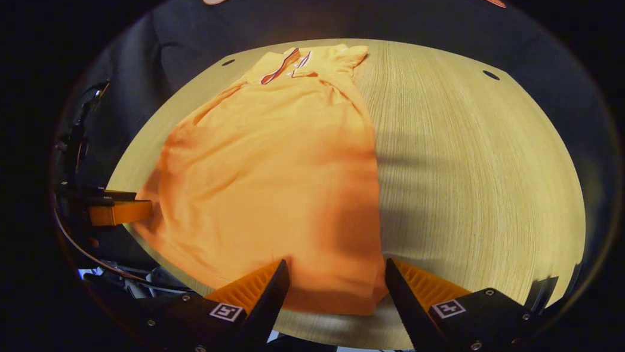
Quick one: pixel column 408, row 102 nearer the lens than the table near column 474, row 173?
No.

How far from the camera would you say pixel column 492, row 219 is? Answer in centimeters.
11.2

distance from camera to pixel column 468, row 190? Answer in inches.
5.3

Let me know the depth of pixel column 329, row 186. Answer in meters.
0.160

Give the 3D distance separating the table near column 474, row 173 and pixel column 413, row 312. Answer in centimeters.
16.1

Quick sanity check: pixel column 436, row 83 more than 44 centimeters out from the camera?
No.

